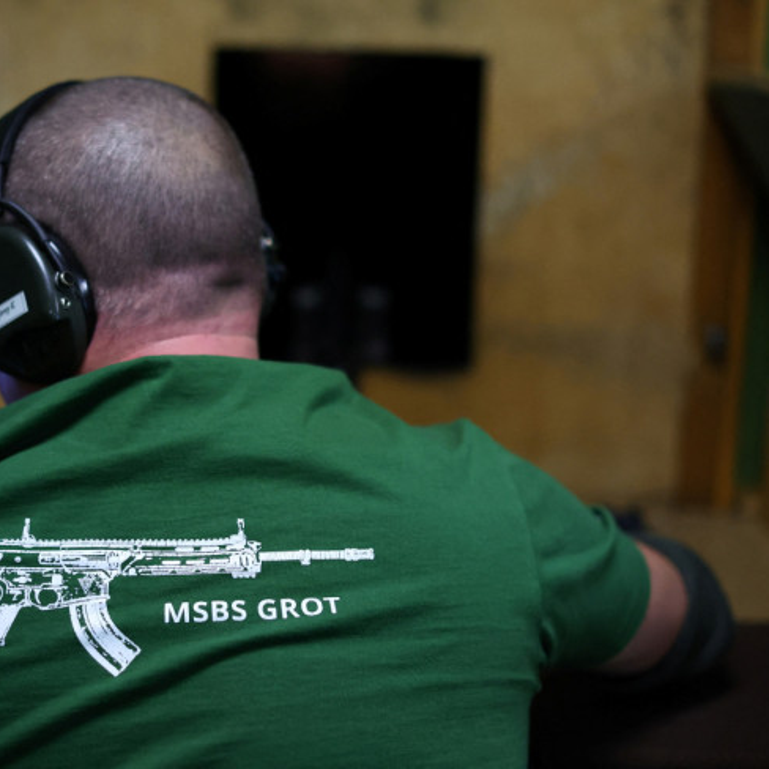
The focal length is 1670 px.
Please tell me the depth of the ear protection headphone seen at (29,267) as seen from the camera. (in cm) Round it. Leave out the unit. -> 105
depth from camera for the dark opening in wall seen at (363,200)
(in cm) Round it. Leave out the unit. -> 187
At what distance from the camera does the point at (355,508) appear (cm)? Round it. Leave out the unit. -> 97
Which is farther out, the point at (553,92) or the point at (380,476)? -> point at (553,92)
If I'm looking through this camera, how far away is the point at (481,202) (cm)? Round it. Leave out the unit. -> 187
